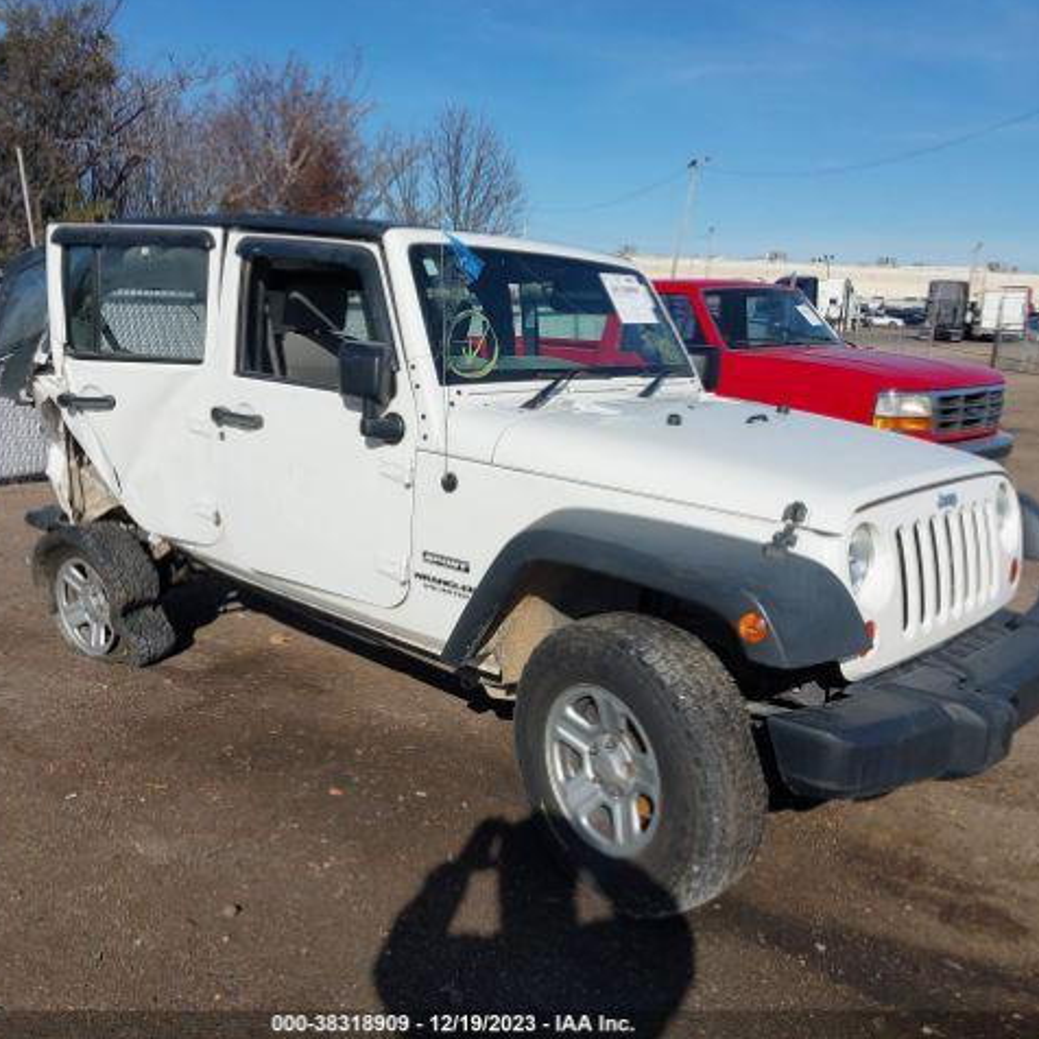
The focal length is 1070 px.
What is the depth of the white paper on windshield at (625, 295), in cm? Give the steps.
Endpoints: (599, 274), (658, 322)
True span ≈ 33.5 cm
Span in pixels = √((658 − 599)² + (322 − 274)²) = 76 px
Depth = focal length × true span / span in pixels = 1070 × 33.5 / 76 = 471.6 cm
